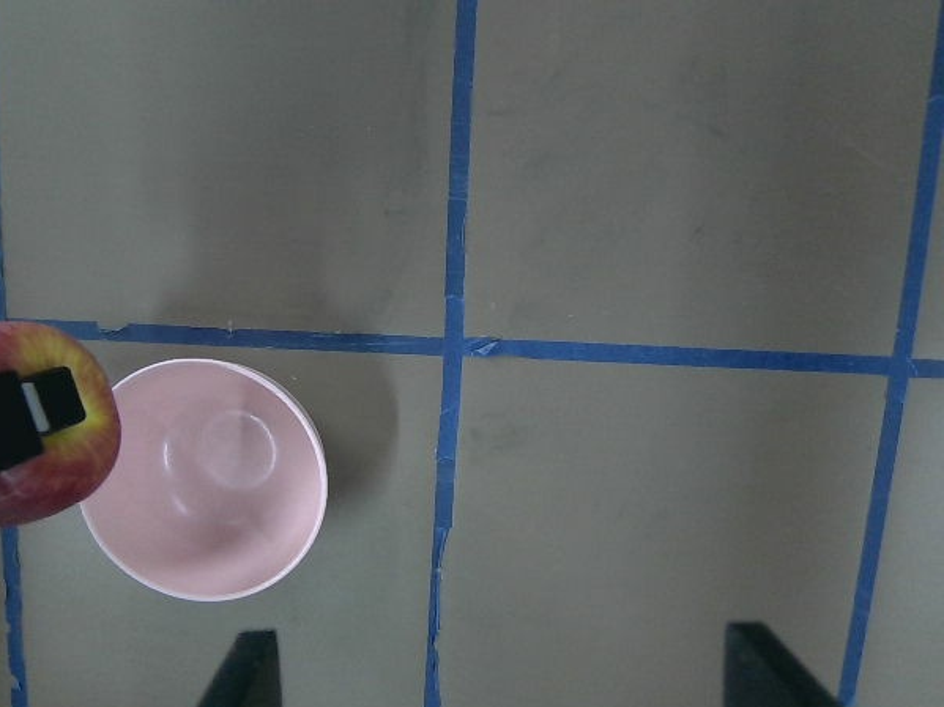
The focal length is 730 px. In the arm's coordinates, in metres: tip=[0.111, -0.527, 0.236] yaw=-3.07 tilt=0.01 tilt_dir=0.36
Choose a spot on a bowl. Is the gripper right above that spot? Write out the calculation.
Bowl: at (207, 510)
Going straight down, the gripper lands at: (474, 440)
Error right in the image ≈ -0.149 m
Error up in the image ≈ -0.036 m
Image right, in the arm's axes = (cos(yaw), sin(yaw)) = (cos(-3.07), sin(-3.07)) = (-0.997, -0.072)
Image up, in the arm's axes = (-sin(yaw), cos(yaw)) = (0.072, -0.997)
Move = error right · image right + error up · image up = -0.149 · (-0.997, -0.072) + (-0.036) · (0.072, -0.997) = (0.146, 0.047) m
New position = tip + move = (0.111, -0.527) + (0.146, 0.047) = (0.257, -0.480) m
Distance to move = √(0.146² + 0.047²) = 0.153 m
Lined up (within 0.02 m)? 0.153 ≥ 0.02, so no
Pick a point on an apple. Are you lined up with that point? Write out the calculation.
Apple: at (52, 481)
Going straight down, the gripper lands at: (474, 440)
Error right in the image ≈ -0.151 m
Error up in the image ≈ 0.016 m, ignoring height (the point only appears below the landing spot because of the viewpoint)
Image right, in the arm's axes = (cos(yaw), sin(yaw)) = (cos(-3.07), sin(-3.07)) = (-0.997, -0.072)
Image up, in the arm's axes = (-sin(yaw), cos(yaw)) = (0.072, -0.997)
Move = error right · image right + error up · image up = -0.151 · (-0.997, -0.072) + 0.016 · (0.072, -0.997) = (0.152, -0.005) m
New position = tip + move = (0.111, -0.527) + (0.152, -0.005) = (0.263, -0.532) m
Distance to move = √(0.152² + (-0.005)²) = 0.152 m
Lined up (within 0.02 m)? 0.152 ≥ 0.02, so no
